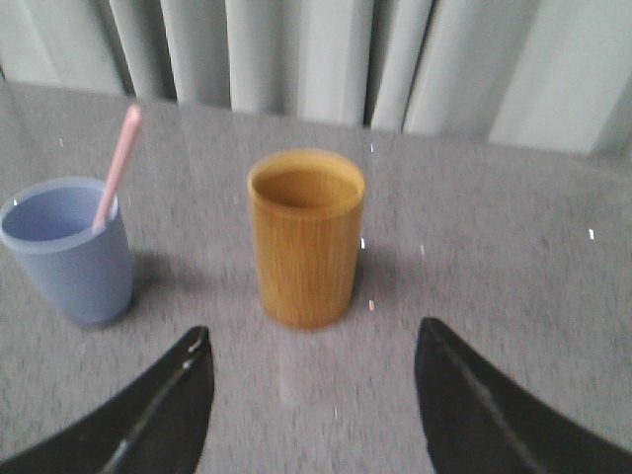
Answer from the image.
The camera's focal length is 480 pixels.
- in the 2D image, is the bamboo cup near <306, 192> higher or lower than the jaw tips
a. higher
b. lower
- a
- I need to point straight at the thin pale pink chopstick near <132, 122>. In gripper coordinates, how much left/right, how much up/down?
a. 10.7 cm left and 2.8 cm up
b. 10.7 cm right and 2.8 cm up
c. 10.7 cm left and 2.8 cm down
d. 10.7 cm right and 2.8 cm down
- a
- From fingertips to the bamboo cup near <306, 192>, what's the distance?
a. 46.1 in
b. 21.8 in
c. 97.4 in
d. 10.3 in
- d
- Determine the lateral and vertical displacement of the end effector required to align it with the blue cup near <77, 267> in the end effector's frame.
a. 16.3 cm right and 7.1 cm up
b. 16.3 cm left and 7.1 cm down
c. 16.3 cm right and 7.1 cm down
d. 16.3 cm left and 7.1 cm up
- b
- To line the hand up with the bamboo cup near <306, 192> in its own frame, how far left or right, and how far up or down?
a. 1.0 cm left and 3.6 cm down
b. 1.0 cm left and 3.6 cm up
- a
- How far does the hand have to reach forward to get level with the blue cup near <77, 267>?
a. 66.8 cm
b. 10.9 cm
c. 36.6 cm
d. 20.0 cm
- d
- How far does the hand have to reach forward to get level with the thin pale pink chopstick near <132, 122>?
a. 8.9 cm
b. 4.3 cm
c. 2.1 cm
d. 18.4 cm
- d
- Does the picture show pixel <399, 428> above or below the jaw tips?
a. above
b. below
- b
